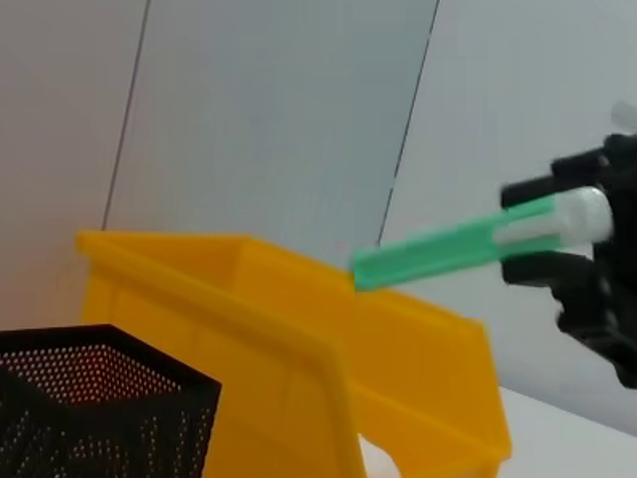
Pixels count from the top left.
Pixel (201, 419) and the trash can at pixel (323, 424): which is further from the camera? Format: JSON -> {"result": "trash can at pixel (323, 424)"}
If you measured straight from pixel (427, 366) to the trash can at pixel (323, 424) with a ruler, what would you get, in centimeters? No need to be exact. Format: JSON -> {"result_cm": 13}
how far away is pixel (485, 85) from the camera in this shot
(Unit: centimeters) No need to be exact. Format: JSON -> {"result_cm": 92}
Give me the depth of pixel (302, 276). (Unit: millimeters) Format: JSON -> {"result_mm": 612}
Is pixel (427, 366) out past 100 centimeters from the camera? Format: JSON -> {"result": false}
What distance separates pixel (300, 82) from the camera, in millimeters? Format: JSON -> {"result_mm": 754}
